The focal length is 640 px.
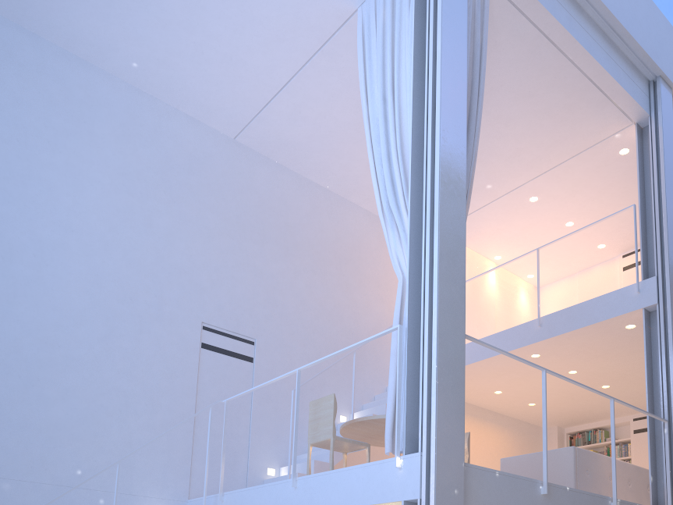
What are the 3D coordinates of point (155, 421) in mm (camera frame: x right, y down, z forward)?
(-1008, 887, 3493)

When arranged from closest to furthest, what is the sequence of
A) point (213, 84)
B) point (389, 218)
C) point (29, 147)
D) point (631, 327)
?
1. point (389, 218)
2. point (29, 147)
3. point (631, 327)
4. point (213, 84)

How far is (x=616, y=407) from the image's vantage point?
5.37 meters

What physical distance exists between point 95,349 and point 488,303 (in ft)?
10.8

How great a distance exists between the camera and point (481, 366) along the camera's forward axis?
4.65 m

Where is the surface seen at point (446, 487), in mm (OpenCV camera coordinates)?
(375, 759, 2062)

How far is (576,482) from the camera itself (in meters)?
3.26

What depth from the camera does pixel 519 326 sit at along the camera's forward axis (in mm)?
4398

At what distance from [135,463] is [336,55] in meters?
2.43

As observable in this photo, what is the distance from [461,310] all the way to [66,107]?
260 cm

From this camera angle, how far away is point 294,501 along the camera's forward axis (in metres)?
2.62

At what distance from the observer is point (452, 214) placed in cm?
258

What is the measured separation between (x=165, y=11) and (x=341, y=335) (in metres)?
2.03

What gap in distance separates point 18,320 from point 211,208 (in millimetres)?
1422

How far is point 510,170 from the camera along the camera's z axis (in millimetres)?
4759

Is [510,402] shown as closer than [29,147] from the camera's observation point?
No

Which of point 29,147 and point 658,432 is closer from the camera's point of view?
point 658,432

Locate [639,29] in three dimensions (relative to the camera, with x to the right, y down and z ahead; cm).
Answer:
(169, -116, 422)

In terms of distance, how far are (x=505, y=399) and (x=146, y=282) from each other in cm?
305

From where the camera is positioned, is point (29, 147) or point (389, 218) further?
point (29, 147)

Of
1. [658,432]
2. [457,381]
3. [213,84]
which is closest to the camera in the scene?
[457,381]

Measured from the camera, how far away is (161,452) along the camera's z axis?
344 centimetres

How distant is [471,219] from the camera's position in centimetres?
526
